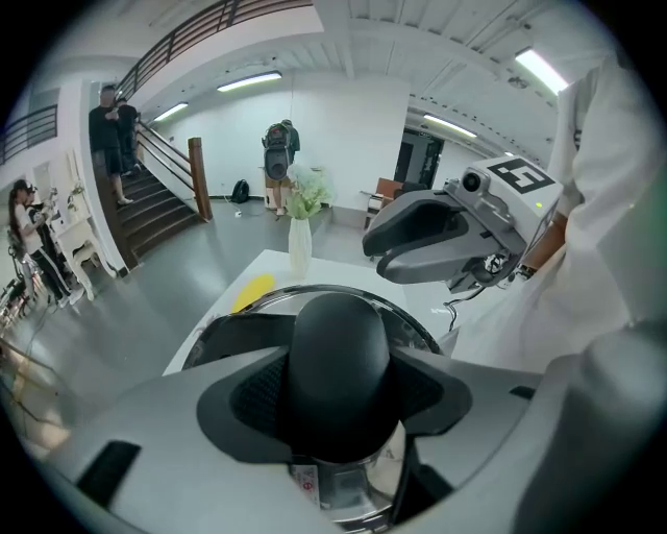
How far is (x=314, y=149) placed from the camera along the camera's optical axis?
241.2 cm

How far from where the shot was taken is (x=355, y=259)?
209.8cm

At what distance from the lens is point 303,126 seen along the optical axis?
2183 mm

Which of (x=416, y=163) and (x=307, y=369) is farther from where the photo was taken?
(x=416, y=163)

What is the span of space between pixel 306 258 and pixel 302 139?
297.1cm

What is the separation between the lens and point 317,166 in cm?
257.6

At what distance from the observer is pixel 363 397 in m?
0.071

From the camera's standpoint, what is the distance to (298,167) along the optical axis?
0.313m

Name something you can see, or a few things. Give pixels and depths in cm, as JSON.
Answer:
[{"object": "black knob", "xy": [339, 350], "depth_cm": 8.9}]

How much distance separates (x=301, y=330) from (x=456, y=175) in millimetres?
6087

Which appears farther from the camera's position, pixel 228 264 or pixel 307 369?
pixel 228 264

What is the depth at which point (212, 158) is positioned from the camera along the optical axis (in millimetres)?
2532

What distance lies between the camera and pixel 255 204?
2.816 meters

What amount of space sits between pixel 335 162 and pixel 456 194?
2.989 metres

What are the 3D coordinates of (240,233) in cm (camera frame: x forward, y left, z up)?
(190.0, 129.3, 48.5)

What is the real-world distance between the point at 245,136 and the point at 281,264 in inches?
136.99

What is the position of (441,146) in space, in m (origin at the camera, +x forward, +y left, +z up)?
(3.529, -3.184, 3.730)

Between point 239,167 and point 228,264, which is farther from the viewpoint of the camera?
point 239,167
